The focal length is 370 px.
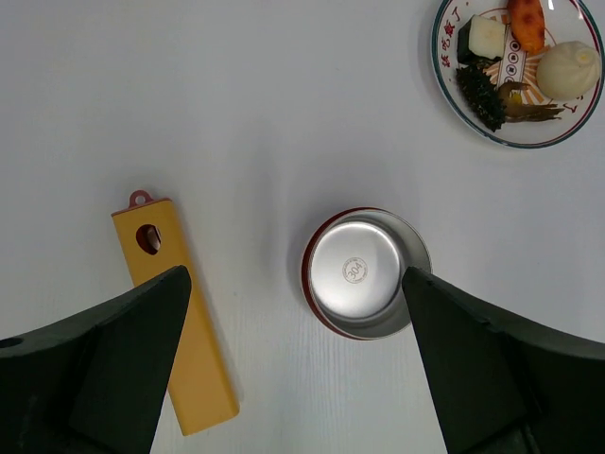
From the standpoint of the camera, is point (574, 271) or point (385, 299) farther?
point (574, 271)

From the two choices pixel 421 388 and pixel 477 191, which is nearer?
pixel 421 388

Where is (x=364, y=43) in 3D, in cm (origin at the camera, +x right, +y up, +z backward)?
(6.3, 19.5, -38.2)

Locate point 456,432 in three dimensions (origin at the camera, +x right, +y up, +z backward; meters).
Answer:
(0.043, -0.057, -0.103)

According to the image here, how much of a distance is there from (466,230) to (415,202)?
0.204 ft

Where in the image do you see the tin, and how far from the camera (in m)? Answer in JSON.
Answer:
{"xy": [367, 272], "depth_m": 0.365}

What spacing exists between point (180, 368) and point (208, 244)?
11.0 cm

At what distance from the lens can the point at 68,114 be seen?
1.101ft

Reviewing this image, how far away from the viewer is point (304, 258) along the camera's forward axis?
12.80 inches

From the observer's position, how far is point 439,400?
116 mm

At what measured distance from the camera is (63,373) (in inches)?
2.77

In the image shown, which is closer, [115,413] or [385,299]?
[115,413]

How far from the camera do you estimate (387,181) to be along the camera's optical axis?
1.229 ft

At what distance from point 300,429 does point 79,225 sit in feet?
0.91

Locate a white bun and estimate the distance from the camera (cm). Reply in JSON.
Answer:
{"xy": [568, 68], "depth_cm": 36.9}

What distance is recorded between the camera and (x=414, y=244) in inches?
13.94

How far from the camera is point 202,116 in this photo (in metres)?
0.35

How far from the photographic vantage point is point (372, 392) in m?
0.36

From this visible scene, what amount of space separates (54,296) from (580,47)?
0.56m
